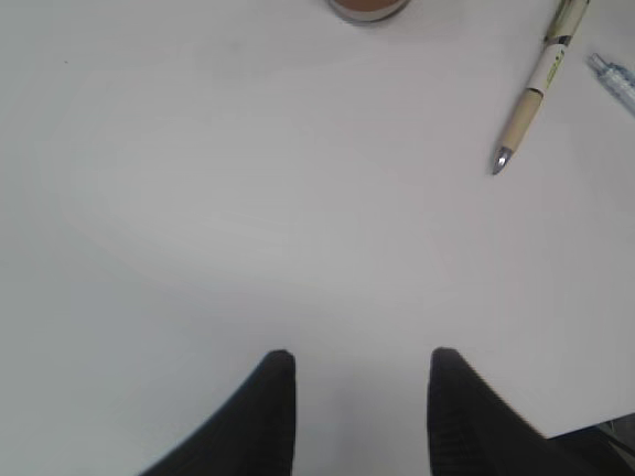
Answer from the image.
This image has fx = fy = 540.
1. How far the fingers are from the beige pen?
The gap is 290mm.
